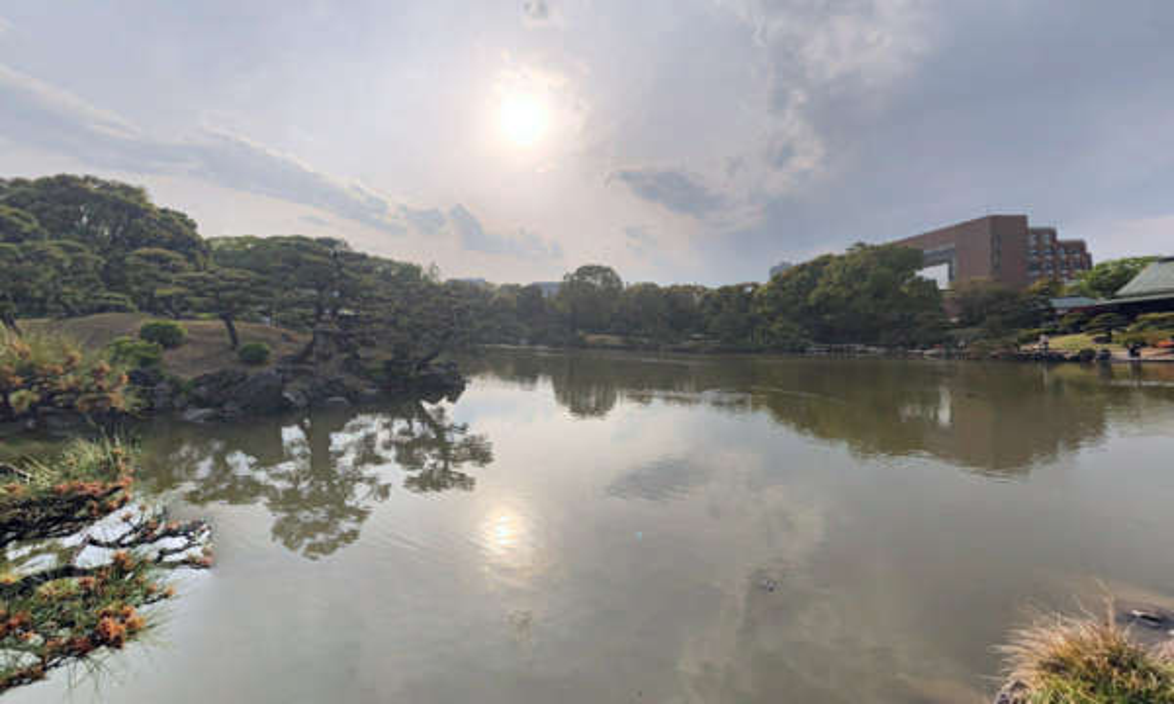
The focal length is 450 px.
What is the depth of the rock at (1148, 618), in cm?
380.9
